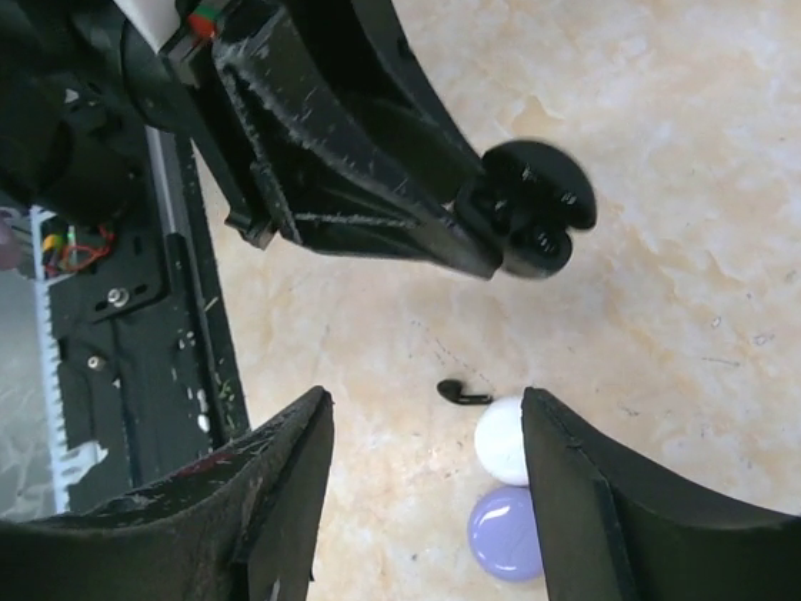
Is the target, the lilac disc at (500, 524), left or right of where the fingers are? Right!
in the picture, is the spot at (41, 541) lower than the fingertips Yes.
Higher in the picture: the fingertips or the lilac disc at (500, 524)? The fingertips are higher in the picture.
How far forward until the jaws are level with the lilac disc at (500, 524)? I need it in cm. Estimated 2.8 cm.
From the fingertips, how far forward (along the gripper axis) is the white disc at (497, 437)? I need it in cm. It's 6.8 cm.
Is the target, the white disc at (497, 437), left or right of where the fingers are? right
